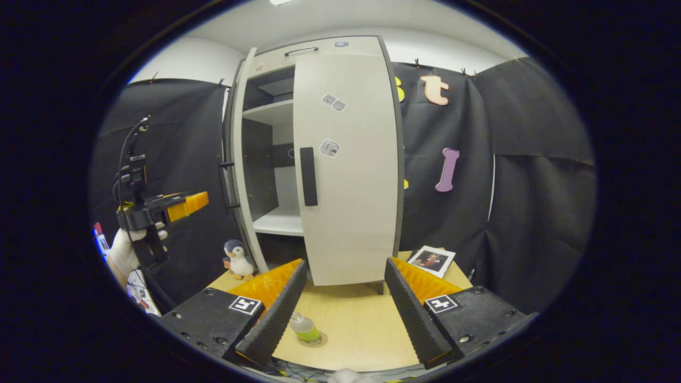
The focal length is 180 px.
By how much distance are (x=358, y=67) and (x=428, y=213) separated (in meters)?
0.963

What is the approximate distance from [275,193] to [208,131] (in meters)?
0.899

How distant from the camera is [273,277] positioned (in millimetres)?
105

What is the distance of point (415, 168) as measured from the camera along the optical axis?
92.5 cm

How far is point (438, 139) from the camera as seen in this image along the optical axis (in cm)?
85.6

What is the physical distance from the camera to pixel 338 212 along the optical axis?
43.0 cm

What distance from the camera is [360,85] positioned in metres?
0.337

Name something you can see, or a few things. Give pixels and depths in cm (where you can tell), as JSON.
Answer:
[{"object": "shelves", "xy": [278, 221], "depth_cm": 56.6}, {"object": "plush penguin", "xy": [237, 259], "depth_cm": 63.2}, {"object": "cabinet", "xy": [276, 159], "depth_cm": 69.6}, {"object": "wooden table", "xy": [357, 329]}, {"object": "booklet", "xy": [431, 260], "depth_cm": 61.2}, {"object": "round coaster", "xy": [322, 341]}]

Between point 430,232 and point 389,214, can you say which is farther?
point 430,232

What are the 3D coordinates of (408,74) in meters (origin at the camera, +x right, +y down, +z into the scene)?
(0.443, -0.905, 0.780)

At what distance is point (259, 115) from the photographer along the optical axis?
48.1cm

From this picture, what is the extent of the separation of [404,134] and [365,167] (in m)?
0.673

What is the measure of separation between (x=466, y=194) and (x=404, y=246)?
1.876ft

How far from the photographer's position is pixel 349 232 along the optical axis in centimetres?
44.9

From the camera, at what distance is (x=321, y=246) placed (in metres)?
0.457

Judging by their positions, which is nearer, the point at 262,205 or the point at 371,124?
the point at 371,124

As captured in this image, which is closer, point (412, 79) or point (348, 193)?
point (348, 193)

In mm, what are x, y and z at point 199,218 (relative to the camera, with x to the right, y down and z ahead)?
(-1009, 193, 882)
